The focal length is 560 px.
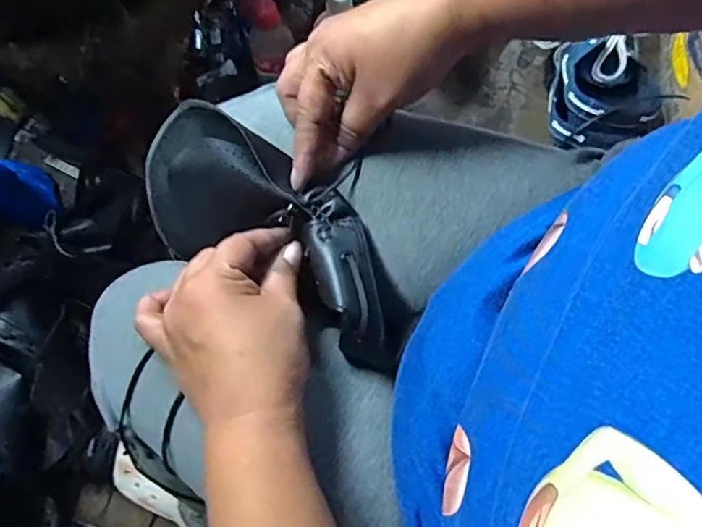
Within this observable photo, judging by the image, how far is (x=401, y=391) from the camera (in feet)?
0.991

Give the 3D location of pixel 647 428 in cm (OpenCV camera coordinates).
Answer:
(8.0, 4.4, 15.1)

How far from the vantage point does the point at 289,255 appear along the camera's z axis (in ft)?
1.119

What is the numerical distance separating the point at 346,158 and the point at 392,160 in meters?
0.029

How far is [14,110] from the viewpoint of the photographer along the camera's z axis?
795 mm

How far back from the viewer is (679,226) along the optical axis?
0.162 m

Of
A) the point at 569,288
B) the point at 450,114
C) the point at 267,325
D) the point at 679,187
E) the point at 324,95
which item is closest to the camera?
the point at 679,187

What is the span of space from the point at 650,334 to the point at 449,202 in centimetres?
19.2

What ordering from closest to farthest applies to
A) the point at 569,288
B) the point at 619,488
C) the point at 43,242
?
the point at 619,488
the point at 569,288
the point at 43,242

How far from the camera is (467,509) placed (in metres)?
0.222

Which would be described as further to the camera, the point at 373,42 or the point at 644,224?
the point at 373,42

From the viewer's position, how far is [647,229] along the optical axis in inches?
6.87

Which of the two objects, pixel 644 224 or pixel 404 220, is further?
pixel 404 220

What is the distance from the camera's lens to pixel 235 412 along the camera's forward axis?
0.269 meters

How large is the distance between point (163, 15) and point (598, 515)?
0.590 metres

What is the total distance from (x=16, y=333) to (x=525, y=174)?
562mm

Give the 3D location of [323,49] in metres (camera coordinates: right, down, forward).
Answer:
(-0.015, -0.119, 0.310)

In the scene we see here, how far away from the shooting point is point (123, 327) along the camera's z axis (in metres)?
0.355

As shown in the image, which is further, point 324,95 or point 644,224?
point 324,95

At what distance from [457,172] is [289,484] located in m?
0.203

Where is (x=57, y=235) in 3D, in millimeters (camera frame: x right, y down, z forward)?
(-328, -31, 626)

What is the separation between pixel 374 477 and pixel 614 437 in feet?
0.580

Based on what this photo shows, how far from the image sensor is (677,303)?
156mm
